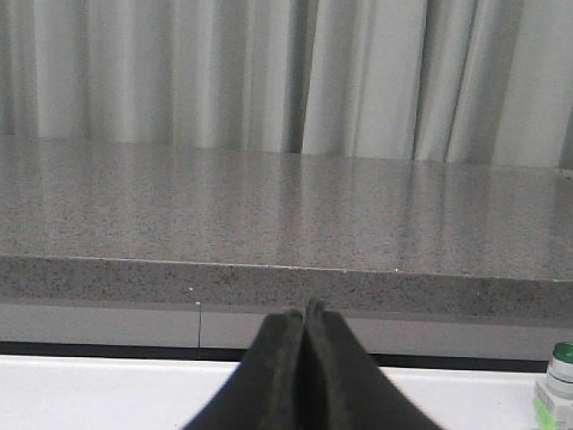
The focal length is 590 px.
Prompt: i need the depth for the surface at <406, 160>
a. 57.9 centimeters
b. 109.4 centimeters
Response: b.

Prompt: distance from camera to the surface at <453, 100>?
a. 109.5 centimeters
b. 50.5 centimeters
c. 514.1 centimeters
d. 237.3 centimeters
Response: a.

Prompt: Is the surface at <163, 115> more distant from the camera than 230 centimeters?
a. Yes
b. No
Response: b.

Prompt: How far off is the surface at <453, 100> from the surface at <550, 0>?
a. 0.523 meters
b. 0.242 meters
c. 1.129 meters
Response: b.

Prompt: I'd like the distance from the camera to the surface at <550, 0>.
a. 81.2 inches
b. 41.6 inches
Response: b.

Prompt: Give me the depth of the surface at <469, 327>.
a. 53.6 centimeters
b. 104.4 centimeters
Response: a.

